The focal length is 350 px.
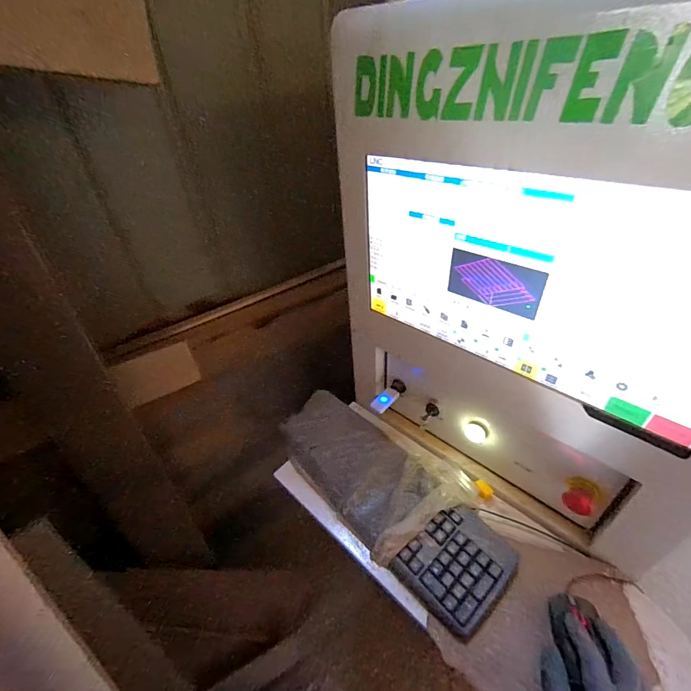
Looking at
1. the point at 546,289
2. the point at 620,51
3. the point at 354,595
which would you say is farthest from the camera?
the point at 354,595

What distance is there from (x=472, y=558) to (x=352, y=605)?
40.91 inches

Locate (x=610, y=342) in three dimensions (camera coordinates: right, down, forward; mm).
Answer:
(284, -3, 380)

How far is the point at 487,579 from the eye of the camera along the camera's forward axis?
1.647 feet

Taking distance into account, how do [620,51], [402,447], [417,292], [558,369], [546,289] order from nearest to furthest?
[620,51] < [546,289] < [558,369] < [417,292] < [402,447]

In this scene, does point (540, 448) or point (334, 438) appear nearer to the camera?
point (540, 448)

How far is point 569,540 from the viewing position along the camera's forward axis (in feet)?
1.812

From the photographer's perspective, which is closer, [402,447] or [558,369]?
[558,369]

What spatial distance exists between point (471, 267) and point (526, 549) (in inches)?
17.59

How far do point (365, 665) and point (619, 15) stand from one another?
5.429 feet

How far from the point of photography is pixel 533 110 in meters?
0.316

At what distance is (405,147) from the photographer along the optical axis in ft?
1.372

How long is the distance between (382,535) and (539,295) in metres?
0.426

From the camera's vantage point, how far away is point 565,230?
1.158 ft

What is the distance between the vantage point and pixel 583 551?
540 millimetres

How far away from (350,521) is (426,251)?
45.0cm

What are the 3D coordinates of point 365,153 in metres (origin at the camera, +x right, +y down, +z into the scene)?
(0.026, -0.252, 0.465)

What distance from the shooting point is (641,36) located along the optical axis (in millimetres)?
250

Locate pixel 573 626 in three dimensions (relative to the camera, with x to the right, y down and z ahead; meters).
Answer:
(0.284, 0.350, 0.442)

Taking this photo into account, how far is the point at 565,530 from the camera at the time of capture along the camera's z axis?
1.831ft

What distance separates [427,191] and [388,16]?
0.172 meters

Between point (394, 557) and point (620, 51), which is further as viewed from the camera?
point (394, 557)

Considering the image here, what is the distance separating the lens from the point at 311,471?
68.0 centimetres
